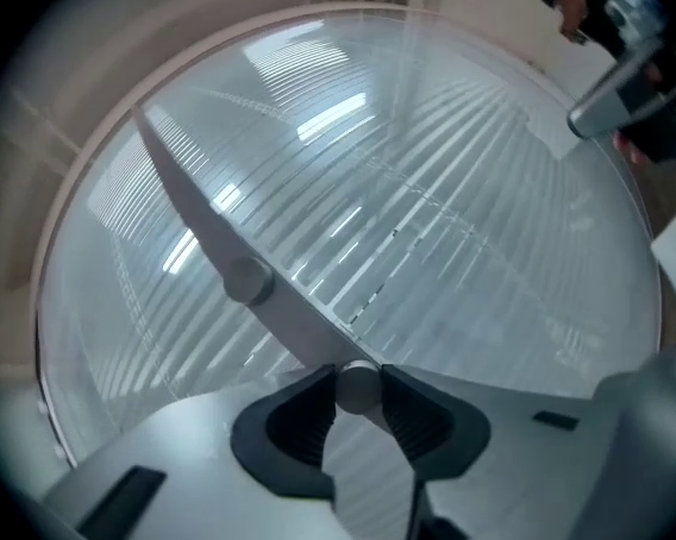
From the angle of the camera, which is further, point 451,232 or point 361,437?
point 451,232

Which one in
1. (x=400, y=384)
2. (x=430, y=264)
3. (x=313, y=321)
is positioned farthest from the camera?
(x=430, y=264)

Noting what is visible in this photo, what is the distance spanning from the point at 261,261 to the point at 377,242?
9.8 centimetres

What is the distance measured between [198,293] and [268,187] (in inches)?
5.11

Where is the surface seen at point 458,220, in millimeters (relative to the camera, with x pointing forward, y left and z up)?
(159, -124, 52)

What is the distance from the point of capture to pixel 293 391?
66 mm

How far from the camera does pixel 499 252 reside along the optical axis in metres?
0.15

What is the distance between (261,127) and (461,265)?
30.2 centimetres

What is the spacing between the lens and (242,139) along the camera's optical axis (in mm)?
202

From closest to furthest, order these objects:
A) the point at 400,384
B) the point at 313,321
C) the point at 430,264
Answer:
the point at 400,384, the point at 313,321, the point at 430,264

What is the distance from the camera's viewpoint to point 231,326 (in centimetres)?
14.5

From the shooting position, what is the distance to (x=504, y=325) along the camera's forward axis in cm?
13.0

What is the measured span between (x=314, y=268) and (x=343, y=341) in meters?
0.07

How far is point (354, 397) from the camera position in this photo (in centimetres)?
9.2

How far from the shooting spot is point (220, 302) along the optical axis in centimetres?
15.1

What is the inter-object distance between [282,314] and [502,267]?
0.21 meters

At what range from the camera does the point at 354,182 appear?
175 millimetres

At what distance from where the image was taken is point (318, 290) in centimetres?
14.9

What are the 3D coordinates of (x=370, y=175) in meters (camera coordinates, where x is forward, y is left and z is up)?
(0.177, -0.033, 0.101)

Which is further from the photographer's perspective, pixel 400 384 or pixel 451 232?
pixel 451 232

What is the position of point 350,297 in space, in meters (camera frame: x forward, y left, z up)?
(0.147, -0.010, -0.023)

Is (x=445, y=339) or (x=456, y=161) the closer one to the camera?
(x=445, y=339)
